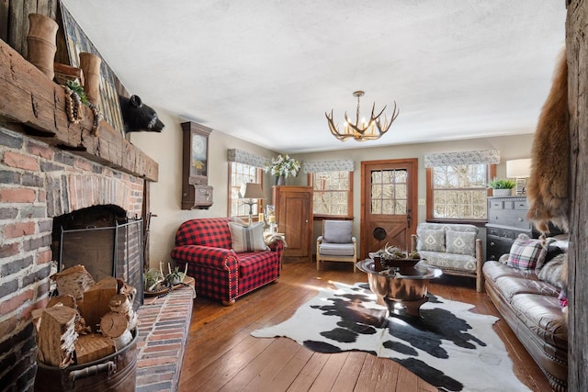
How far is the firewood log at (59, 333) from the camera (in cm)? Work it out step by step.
Opposite edges: (58, 305), (58, 367)
Physical size ≈ 20.0 cm
Size in pixels = 367 - 305 = 62 px
Focal length ≈ 270 px
Depth = focal length × physical size / size in pixels = 270 × 20.0 / 62 = 87.1 cm
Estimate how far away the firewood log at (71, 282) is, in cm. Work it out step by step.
Opposite edges: (57, 293), (92, 275)
Physical size ≈ 17.5 cm
Size in pixels = √((92 - 57)² + (293 - 275)²) = 39 px
Depth = focal length × physical size / size in pixels = 270 × 17.5 / 39 = 121.2 cm
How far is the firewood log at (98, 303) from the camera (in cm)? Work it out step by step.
Opposite edges: (116, 279), (85, 321)
Physical size ≈ 21.8 cm
Size in pixels = √((116 - 85)² + (321 - 279)²) = 52 px
Depth = focal length × physical size / size in pixels = 270 × 21.8 / 52 = 113.2 cm
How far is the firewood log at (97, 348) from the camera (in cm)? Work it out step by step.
Opposite edges: (75, 348), (115, 348)
Physical size ≈ 14.3 cm
Size in pixels = 115 - 75 = 40 px
Depth = focal length × physical size / size in pixels = 270 × 14.3 / 40 = 96.5 cm
